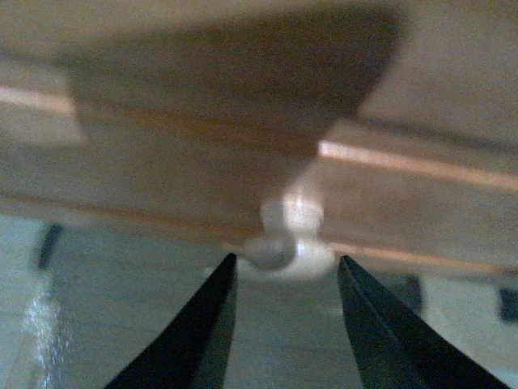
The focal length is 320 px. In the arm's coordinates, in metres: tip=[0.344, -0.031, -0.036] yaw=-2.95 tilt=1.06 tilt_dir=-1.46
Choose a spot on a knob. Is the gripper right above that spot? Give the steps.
Knob: at (290, 243)
Spot straight below the gripper: (286, 267)
Error right in the picture ≈ -0.002 m
Error up in the picture ≈ 0.004 m
Picture right, in the arm's axes = (cos(yaw), sin(yaw)) = (cos(-2.95), sin(-2.95)) = (-0.982, -0.190)
Picture up, in the arm's axes = (-sin(yaw), cos(yaw)) = (0.190, -0.982)
Move = error right * picture right + error up * picture up = -0.002 * (-0.982, -0.190) + 0.004 * (0.190, -0.982) = (0.003, -0.004) m
Target = tip + move = (0.344, -0.031) + (0.003, -0.004) = (0.347, -0.035) m
Length of the move = sqrt(0.003^2 + (-0.004)^2) = 0.005 m
Lined up (within 0.02 m)? 0.005 < 0.02, so yes
